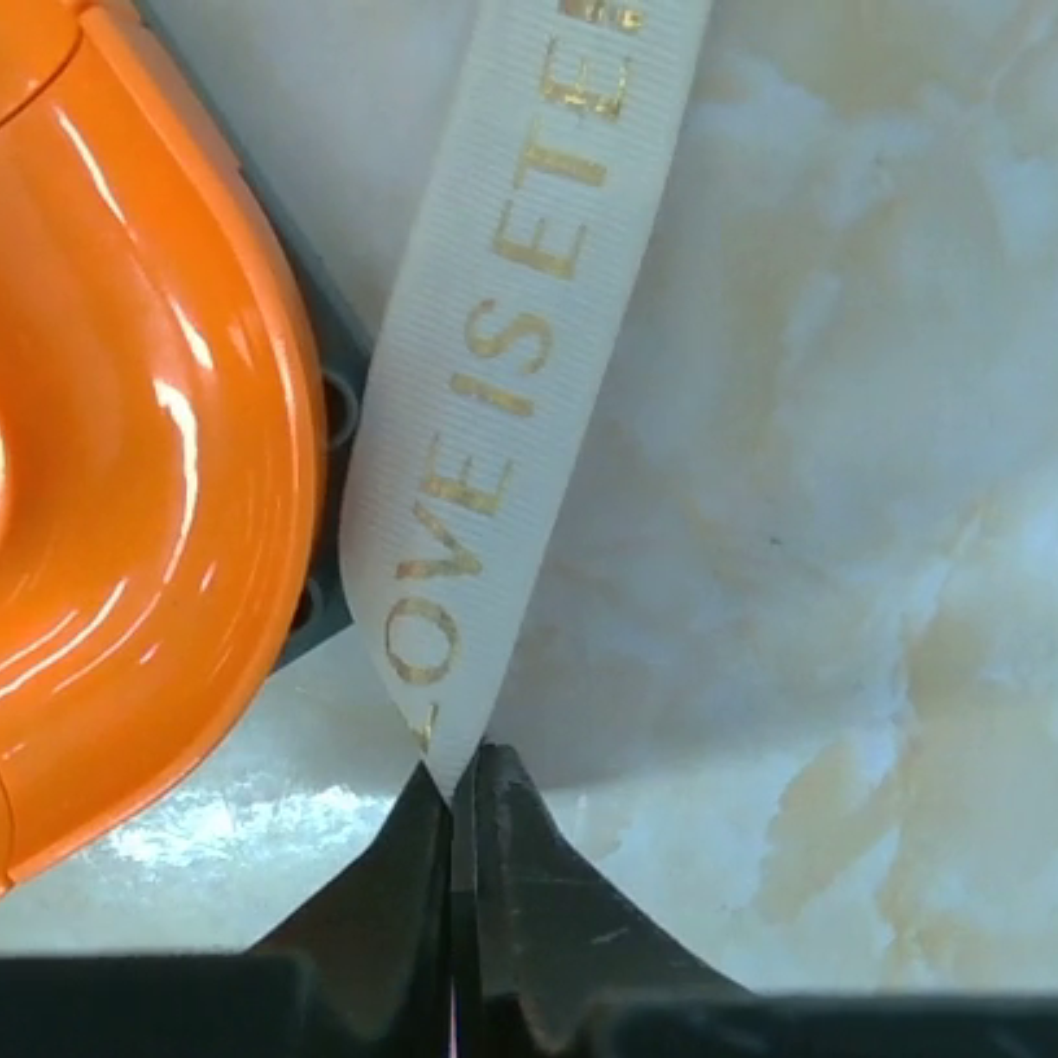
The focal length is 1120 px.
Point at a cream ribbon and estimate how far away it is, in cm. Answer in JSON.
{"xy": [561, 130], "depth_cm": 11.9}
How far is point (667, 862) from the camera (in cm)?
15.7
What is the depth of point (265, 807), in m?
0.153
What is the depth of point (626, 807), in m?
0.154
